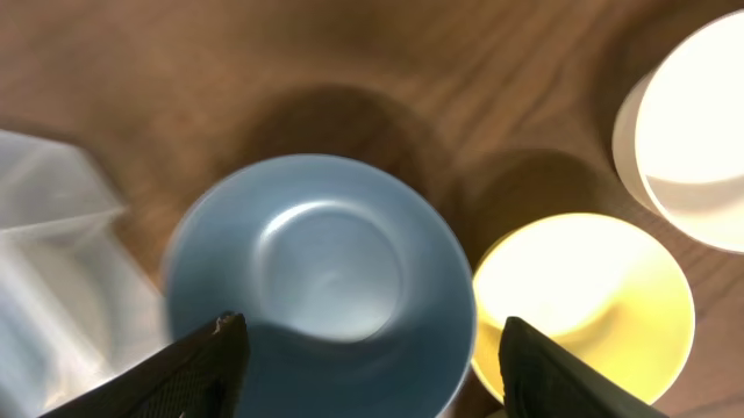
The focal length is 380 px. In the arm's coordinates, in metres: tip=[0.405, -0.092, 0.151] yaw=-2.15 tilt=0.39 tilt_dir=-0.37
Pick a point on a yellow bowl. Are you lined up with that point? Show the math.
Yellow bowl: pixel (631, 337)
Going straight down, the gripper lands at: (389, 252)
Gap right in the picture ≈ 0.145 m
Gap up in the picture ≈ -0.048 m
Picture right, in the arm's axes = (cos(yaw), sin(yaw)) = (cos(-2.15), sin(-2.15)) = (-0.547, -0.837)
Picture up, in the arm's axes = (-sin(yaw), cos(yaw)) = (0.837, -0.547)
Move = gap right × picture right + gap up × picture up = 0.145 × (-0.547, -0.837) + (-0.048) × (0.837, -0.547) = (-0.119, -0.095) m
Target = tip + move = (0.405, -0.092) + (-0.119, -0.095) = (0.286, -0.187) m
Distance to move = √((-0.119)² + (-0.095)²) = 0.152 m
Lined up (within 0.02 m)? 0.152 ≥ 0.02, so no
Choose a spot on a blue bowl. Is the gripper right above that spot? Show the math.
Blue bowl: pixel (314, 249)
Going straight down, the gripper lands at: (389, 252)
Gap right in the picture ≈ -0.048 m
Gap up in the picture ≈ 0.001 m
Picture right, in the arm's axes = (cos(yaw), sin(yaw)) = (cos(-2.15), sin(-2.15)) = (-0.547, -0.837)
Picture up, in the arm's axes = (-sin(yaw), cos(yaw)) = (0.837, -0.547)
Move = gap right × picture right + gap up × picture up = -0.048 × (-0.547, -0.837) + 0.001 × (0.837, -0.547) = (0.027, 0.040) m
Target = tip + move = (0.405, -0.092) + (0.027, 0.040) = (0.432, -0.052) m
Distance to move = √(0.027² + 0.040²) = 0.048 m
Lined up (within 0.02 m)? 0.048 ≥ 0.02, so no
